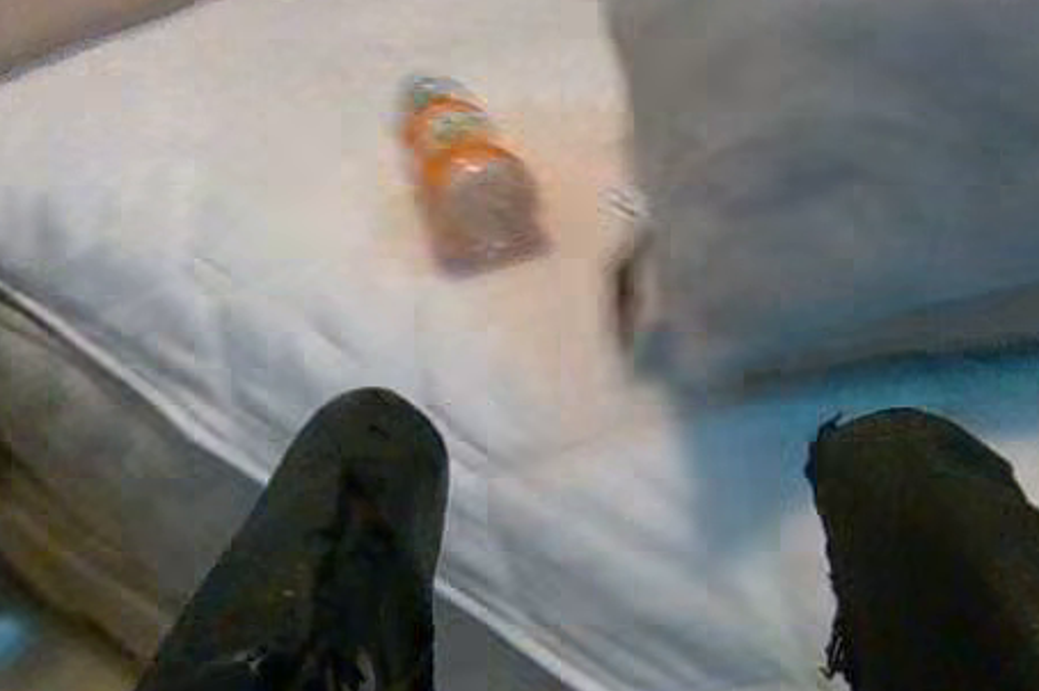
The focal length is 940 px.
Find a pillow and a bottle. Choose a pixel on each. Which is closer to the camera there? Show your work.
Pillow: at (971, 92), depth ~ 29.1 cm
Bottle: at (463, 186), depth ~ 44.4 cm
Compare the depths: 29.1 < 44.4
Closer: pillow
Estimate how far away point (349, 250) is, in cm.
46.8
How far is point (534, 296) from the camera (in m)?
0.426
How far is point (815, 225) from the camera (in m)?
0.294
